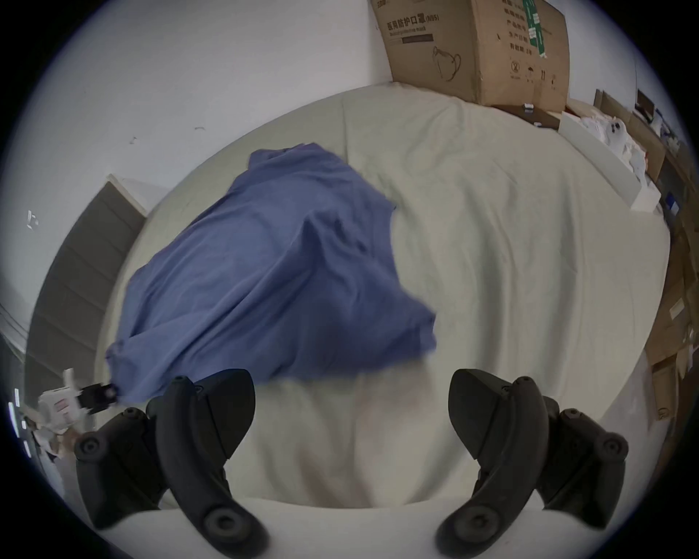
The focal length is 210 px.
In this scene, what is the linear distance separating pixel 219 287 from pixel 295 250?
0.373ft

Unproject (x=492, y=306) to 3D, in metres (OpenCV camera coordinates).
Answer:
(0.116, 0.021, 0.140)

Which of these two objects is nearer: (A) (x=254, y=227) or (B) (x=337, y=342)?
(B) (x=337, y=342)

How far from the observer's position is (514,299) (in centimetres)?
13.7

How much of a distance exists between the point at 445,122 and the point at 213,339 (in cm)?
52.9

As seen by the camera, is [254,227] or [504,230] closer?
[504,230]

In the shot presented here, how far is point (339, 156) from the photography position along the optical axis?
0.992ft

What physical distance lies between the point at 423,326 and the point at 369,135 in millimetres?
359

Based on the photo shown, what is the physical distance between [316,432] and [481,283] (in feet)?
0.59

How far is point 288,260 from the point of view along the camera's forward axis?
209 mm

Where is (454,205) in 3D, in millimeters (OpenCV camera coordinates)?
(114, -82, 198)

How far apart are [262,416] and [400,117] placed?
1.801 ft

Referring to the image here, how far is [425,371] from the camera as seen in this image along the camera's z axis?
0.13 meters

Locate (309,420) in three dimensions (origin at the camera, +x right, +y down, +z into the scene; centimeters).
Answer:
(-3.1, 11.0, 13.5)

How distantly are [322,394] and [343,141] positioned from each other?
404 mm

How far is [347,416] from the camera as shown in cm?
13.1

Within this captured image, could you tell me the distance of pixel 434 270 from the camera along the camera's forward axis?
0.554 ft

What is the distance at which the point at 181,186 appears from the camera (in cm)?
67.5

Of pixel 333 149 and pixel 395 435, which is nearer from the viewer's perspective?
pixel 395 435

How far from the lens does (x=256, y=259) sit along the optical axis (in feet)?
0.76

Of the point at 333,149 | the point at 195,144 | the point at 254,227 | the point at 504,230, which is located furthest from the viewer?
the point at 195,144

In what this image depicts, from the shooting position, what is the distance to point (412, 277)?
172mm

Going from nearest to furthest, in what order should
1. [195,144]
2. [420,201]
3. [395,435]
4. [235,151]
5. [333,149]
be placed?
[395,435]
[420,201]
[333,149]
[235,151]
[195,144]
